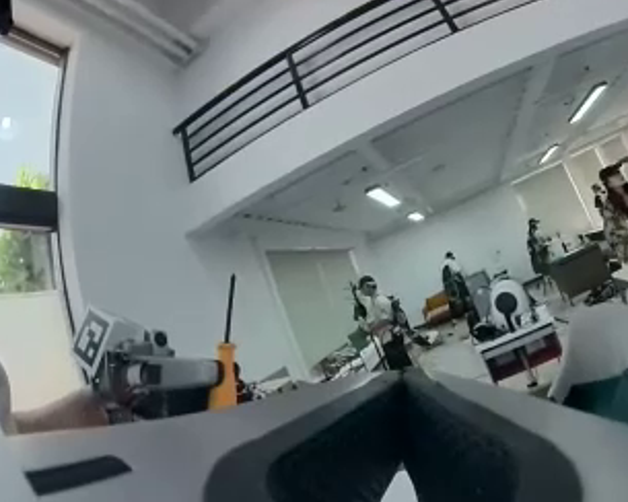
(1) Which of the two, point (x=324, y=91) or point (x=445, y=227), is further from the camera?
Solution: point (x=445, y=227)
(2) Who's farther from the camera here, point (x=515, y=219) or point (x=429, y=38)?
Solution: point (x=515, y=219)
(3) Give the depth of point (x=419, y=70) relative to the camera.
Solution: about 2.01 metres
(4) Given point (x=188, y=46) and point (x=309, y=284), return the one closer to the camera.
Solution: point (x=188, y=46)
